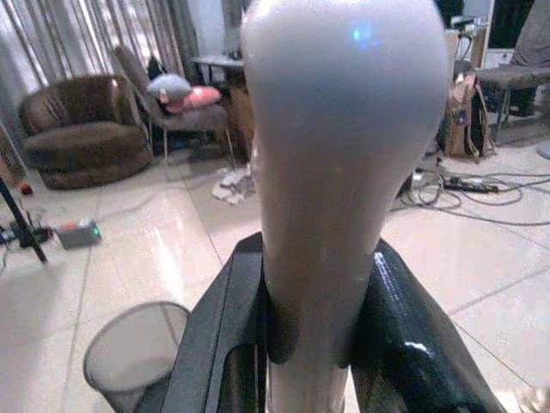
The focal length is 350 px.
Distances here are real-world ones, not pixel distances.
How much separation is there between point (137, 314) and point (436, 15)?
0.867 metres

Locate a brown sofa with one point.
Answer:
(81, 130)

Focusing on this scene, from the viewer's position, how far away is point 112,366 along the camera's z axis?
803 millimetres

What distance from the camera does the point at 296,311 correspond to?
0.064 meters

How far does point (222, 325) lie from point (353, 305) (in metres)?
0.024

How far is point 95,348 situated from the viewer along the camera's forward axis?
2.492 ft

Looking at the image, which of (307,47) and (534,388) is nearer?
(307,47)

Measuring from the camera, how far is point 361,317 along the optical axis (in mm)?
69

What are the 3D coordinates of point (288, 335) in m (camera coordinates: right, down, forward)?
(0.002, 0.025, 0.069)

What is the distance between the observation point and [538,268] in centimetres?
109.5

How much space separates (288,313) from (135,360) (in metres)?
0.936

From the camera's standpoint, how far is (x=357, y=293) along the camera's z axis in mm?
63

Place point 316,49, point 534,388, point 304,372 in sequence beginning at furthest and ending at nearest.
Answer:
point 534,388 > point 304,372 > point 316,49

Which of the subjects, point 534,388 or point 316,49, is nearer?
point 316,49

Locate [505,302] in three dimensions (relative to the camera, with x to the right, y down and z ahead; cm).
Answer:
(65.7, 27.4, 99.7)

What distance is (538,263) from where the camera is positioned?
111.4 cm

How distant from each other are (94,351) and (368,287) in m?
0.854

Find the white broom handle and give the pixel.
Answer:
(330,189)

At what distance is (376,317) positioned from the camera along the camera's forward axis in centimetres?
6.5
